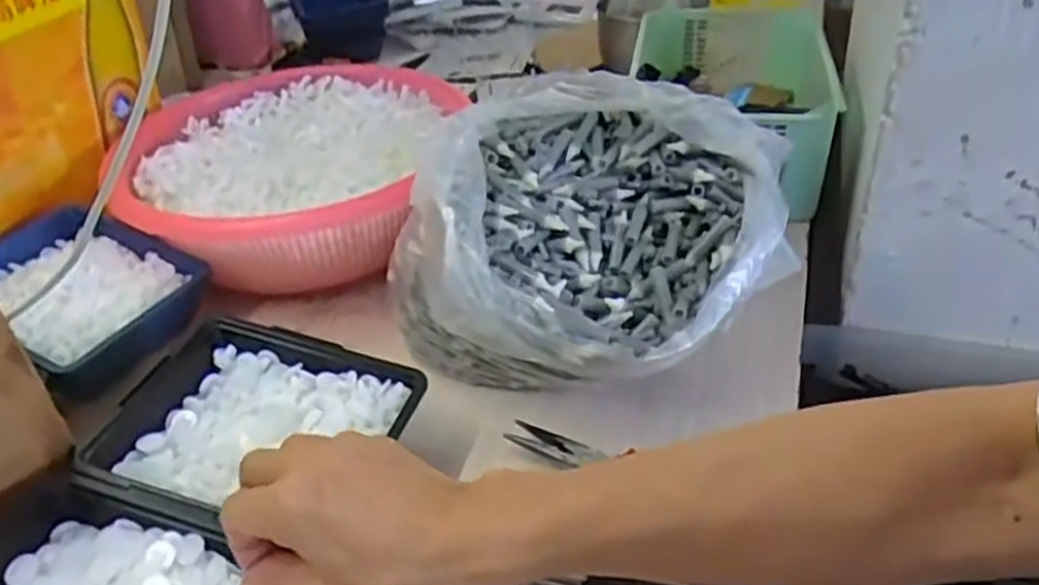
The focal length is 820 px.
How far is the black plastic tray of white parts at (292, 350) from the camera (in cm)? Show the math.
Endpoints: (76, 471), (426, 379)
Real size ≈ 22.0 cm
Apparent size = √((426 − 76)² + (471 − 379)²) = 362 px
Depth = focal length × real size ÷ apparent size = 820 × 22.0 ÷ 362 = 49.8 cm
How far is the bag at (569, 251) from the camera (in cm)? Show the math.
Endpoints: (389, 261), (800, 264)
Real size ≈ 28.9 cm
Apparent size = √((800 − 389)² + (264 − 261)²) = 411 px
Depth = focal length × real size ÷ apparent size = 820 × 28.9 ÷ 411 = 57.7 cm
